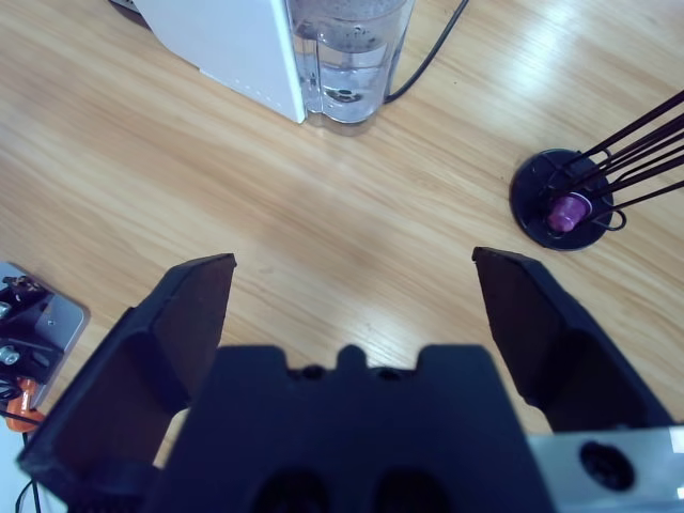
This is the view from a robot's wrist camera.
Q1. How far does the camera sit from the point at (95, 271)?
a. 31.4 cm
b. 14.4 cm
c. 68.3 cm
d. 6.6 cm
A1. a. 31.4 cm

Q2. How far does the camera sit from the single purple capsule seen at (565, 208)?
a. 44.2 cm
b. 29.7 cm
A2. b. 29.7 cm

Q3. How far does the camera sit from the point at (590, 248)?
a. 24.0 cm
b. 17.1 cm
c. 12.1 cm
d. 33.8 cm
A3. d. 33.8 cm

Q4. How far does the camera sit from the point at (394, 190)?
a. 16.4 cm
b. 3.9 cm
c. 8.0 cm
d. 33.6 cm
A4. d. 33.6 cm

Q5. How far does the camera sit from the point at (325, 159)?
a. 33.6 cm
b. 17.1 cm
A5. a. 33.6 cm

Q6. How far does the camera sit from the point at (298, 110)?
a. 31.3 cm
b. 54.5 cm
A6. a. 31.3 cm

